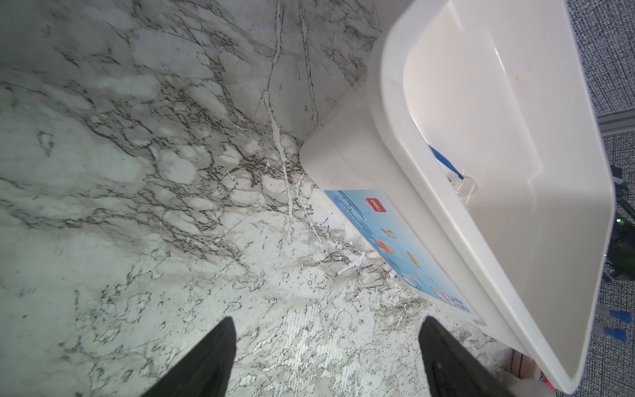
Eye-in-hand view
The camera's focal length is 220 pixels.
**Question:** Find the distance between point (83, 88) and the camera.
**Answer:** 0.170 m

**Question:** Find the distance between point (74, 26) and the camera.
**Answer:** 0.168 m

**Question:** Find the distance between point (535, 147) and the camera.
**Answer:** 0.282 m

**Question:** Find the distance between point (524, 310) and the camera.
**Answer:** 0.157 m

